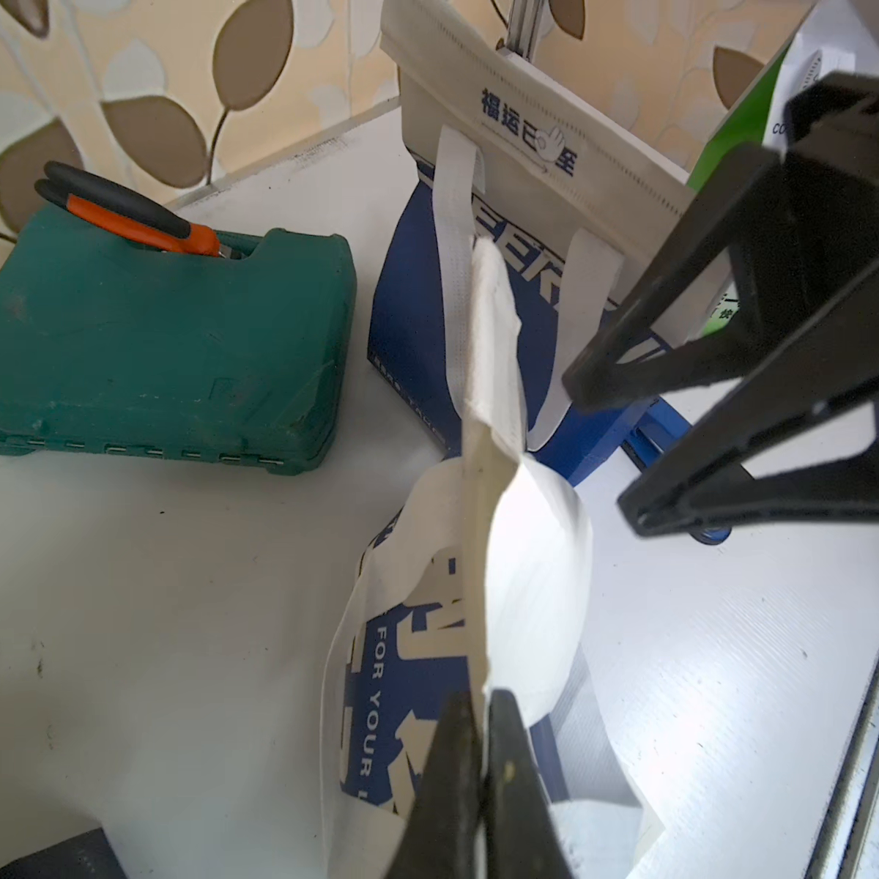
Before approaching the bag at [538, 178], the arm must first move 2.5 cm right and 8.6 cm up.
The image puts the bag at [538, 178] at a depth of 21.2 cm.
